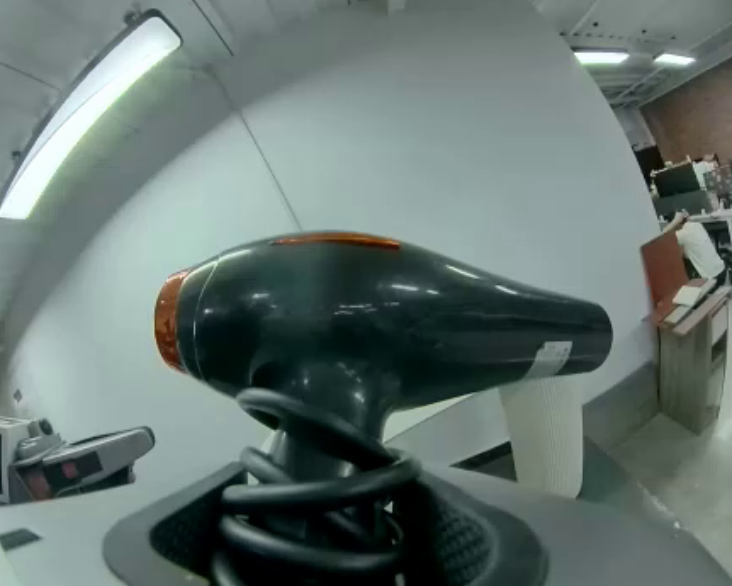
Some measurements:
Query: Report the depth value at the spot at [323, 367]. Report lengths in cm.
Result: Close to 9.4 centimeters.
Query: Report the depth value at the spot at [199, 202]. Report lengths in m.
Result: I'd say 1.078 meters.
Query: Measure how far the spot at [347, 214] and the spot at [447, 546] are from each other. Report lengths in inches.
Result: Around 44.2 inches, point to point.
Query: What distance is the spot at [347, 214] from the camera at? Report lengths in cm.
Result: That's 109.8 centimeters.
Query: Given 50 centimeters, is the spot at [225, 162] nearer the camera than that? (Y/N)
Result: N
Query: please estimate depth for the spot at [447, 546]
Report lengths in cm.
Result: 6.2 centimeters or so.
